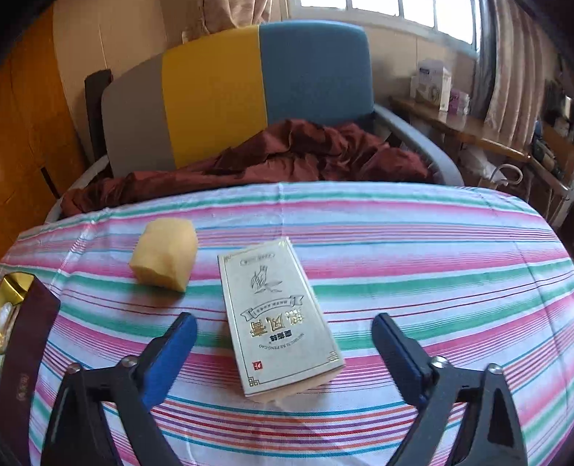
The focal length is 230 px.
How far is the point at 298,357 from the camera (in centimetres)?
9.6

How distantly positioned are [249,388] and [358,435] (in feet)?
0.273

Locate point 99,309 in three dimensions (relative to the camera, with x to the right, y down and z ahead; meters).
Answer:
(-0.197, 0.076, 0.164)

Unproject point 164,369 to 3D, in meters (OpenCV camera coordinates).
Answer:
(-0.049, 0.053, 0.067)

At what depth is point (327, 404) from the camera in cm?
11.2

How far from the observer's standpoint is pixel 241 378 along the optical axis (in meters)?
0.088

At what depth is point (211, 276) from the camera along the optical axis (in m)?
0.195

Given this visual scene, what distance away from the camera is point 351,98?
0.640 meters

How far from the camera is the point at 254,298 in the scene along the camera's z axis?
0.399 feet

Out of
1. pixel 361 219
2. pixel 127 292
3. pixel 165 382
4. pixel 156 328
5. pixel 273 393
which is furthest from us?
pixel 361 219

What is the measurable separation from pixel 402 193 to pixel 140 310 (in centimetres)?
33.4

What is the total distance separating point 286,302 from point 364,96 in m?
0.773

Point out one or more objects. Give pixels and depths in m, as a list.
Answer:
- dark red cloth (285,155): 0.416 m
- yellow sponge-like block (164,254): 0.176 m

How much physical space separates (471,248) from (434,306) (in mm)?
105

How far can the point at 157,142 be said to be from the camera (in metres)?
0.722

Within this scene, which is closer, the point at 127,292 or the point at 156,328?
the point at 156,328

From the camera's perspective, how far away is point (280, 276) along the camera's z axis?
132mm

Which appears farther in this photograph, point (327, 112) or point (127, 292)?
point (327, 112)
